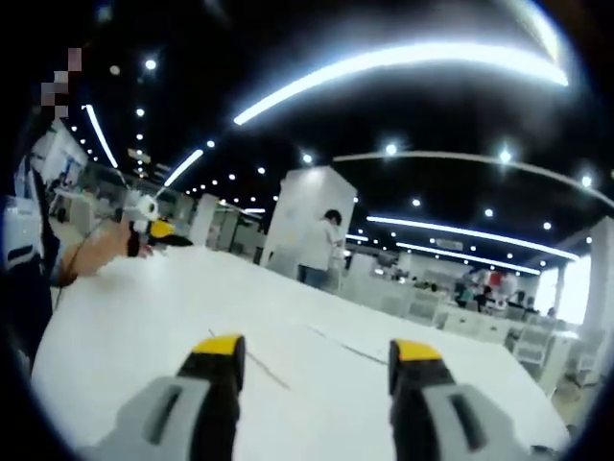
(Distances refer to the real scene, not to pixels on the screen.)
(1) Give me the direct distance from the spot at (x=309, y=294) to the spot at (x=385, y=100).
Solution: about 2.18 m
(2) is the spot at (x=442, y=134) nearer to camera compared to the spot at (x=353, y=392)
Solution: no
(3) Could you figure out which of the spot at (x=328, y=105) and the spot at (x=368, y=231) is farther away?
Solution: the spot at (x=368, y=231)
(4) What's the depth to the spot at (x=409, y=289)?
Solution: about 1.25 m
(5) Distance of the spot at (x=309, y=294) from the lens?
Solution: about 0.90 m
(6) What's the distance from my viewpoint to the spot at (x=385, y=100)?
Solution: about 1.74 m
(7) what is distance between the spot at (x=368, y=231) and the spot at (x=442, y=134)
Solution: about 3.39 m
